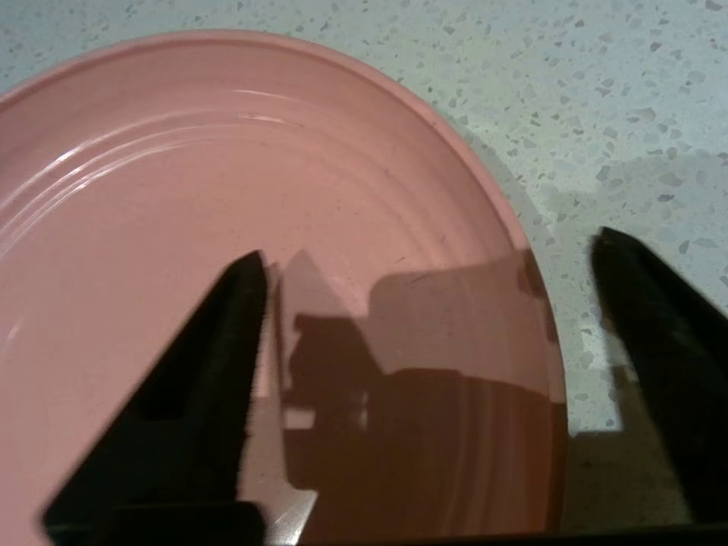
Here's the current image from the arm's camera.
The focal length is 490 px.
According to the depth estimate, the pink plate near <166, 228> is 15.4 cm from the camera.
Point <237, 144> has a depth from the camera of 15.3 cm.
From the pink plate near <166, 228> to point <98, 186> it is 2.8 cm.
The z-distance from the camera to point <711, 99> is 11.9 cm.
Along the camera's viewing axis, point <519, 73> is 13.9 cm out.
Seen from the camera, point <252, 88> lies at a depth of 14.9 cm.
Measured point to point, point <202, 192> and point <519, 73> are 10.0 cm apart.
